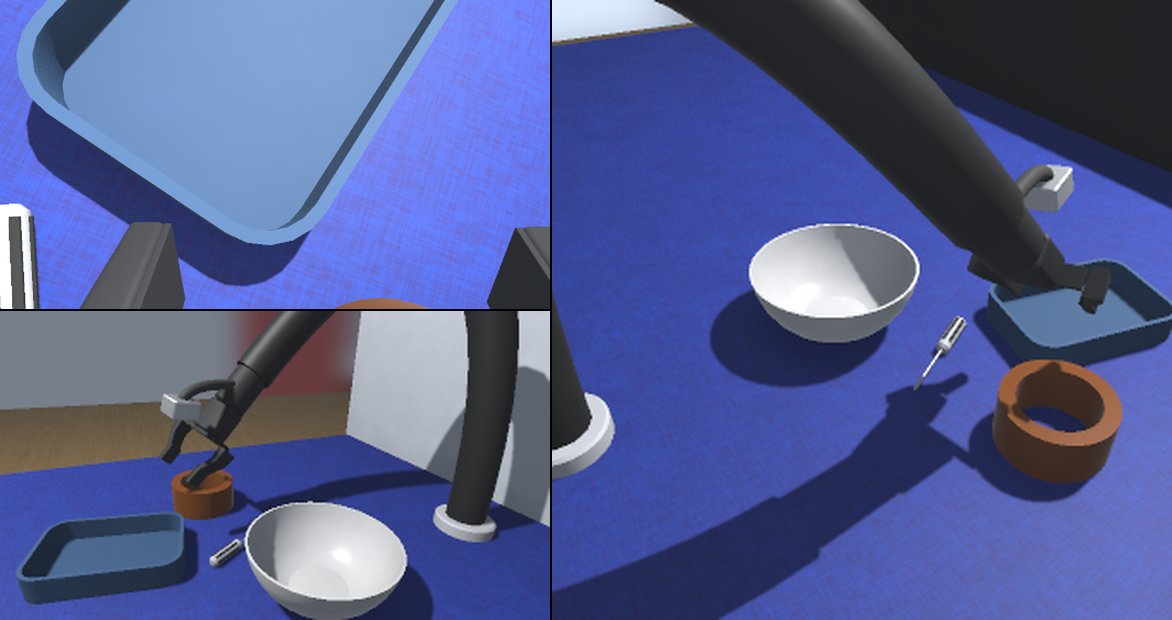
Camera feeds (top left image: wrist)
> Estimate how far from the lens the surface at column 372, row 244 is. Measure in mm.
Close to 189 mm.
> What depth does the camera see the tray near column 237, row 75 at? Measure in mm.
Its depth is about 192 mm.
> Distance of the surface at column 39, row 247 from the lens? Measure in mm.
It's 170 mm away.
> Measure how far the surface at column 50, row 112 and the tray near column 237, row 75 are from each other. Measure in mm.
Estimated: 77 mm.
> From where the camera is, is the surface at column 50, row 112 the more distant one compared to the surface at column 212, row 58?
no
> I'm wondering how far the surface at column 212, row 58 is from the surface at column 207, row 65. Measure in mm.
Around 4 mm.
